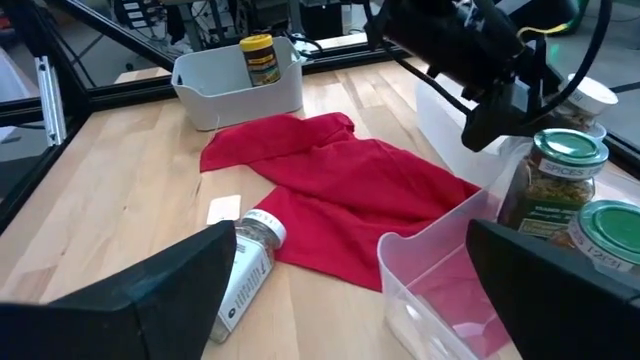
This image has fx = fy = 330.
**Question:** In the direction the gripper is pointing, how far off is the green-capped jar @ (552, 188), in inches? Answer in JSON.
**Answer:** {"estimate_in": 4.5}

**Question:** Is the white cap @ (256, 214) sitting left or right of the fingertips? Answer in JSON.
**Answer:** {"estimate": "left"}

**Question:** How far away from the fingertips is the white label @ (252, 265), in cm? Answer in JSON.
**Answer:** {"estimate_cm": 17.7}

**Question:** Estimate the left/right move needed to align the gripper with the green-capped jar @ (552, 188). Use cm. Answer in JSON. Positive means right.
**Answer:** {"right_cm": 15.2}

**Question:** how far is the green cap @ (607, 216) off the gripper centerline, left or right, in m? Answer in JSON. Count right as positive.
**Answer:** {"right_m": 0.145}

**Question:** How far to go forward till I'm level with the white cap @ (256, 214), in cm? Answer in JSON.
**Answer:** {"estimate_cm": 17.2}

